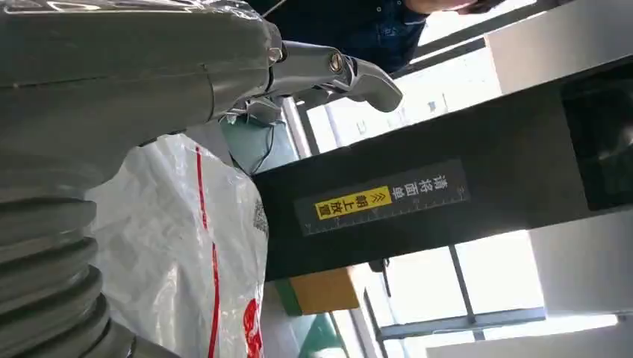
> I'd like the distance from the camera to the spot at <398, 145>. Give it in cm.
Close to 38.1 centimetres.
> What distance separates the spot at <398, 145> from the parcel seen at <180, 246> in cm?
Just about 26.0 centimetres.
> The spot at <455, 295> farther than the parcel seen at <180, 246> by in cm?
About 267.2 centimetres.
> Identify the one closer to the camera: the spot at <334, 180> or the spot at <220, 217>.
The spot at <220, 217> sits closer.
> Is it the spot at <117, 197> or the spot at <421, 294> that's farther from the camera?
The spot at <421, 294> is further.
